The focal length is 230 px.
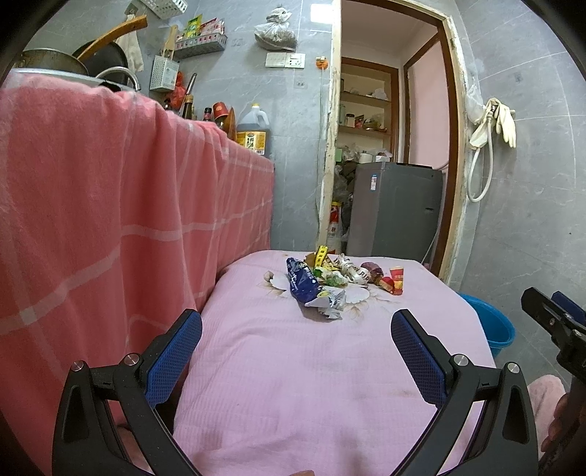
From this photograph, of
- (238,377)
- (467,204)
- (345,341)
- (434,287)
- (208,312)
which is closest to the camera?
(238,377)

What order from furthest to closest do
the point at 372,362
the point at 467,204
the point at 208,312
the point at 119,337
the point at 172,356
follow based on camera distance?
the point at 467,204 > the point at 208,312 > the point at 372,362 > the point at 119,337 > the point at 172,356

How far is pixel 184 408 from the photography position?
0.462ft

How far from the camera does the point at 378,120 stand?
6.463ft

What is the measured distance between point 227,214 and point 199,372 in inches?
10.93

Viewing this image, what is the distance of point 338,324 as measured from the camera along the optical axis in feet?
0.906

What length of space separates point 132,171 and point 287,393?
23.0 cm

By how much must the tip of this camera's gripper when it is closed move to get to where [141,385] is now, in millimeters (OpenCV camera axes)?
(-53, 13, -77)

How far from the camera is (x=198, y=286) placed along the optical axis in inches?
11.91

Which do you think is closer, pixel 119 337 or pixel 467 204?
pixel 119 337

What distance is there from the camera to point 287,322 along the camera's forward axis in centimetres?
27.9

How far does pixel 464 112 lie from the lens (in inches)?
29.73

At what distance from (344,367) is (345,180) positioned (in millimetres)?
1814

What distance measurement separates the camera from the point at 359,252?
5.126ft

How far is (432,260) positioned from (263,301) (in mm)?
1398

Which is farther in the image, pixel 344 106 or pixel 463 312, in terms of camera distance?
pixel 344 106

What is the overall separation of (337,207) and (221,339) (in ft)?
5.775

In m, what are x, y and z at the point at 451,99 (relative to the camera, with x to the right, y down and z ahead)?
(0.882, -0.831, 0.818)

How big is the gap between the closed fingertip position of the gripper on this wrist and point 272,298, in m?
0.206

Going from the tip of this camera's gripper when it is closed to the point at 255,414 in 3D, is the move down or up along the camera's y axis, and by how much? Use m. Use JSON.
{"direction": "down", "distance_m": 0.107}

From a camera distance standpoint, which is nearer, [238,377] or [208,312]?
[238,377]

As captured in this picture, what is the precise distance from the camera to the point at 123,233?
0.148m

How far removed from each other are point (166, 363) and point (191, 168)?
0.668 ft

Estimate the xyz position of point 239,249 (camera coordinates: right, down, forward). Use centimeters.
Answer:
(-13.0, 0.6, 52.5)

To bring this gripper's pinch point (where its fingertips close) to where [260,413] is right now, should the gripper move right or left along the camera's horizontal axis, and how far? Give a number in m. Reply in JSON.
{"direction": "left", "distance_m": 0.028}

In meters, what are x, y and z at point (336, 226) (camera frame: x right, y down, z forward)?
(0.358, -0.176, 1.870)

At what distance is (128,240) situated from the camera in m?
0.154
